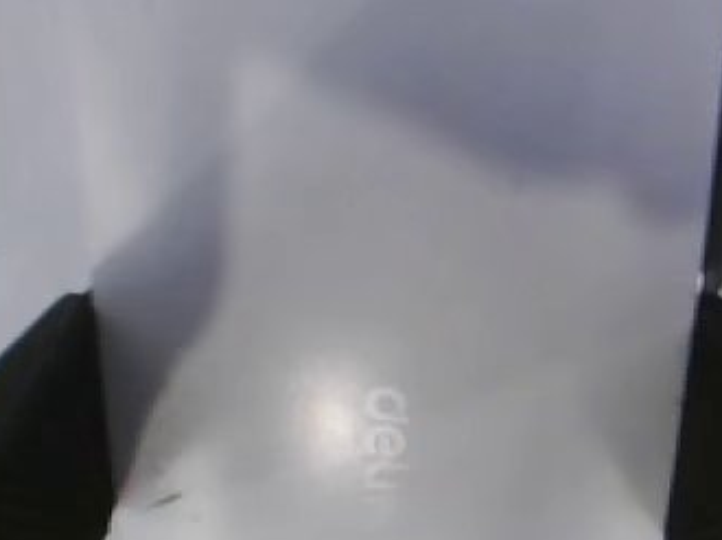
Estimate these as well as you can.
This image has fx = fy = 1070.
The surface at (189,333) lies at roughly 11.1 cm from the camera.
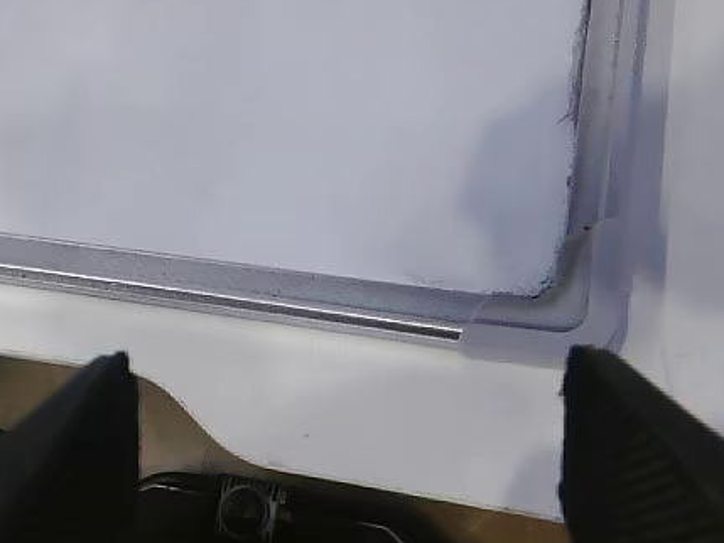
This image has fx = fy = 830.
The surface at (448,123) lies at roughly 29.7 cm from the camera.
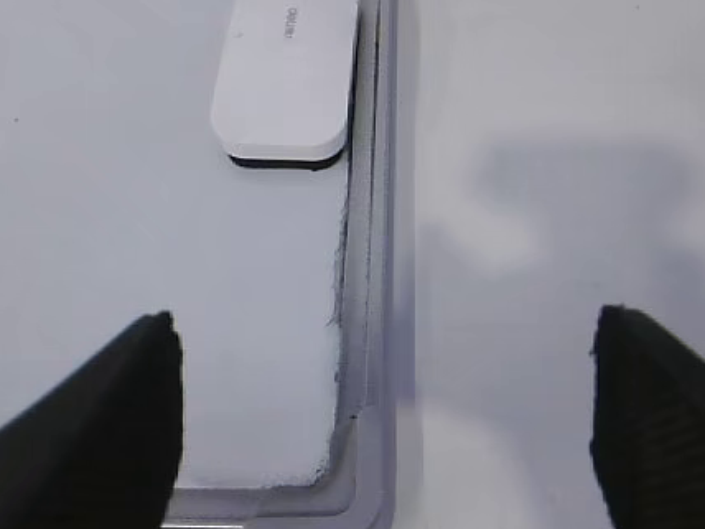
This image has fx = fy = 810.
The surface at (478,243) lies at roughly 36.1 cm from the camera.
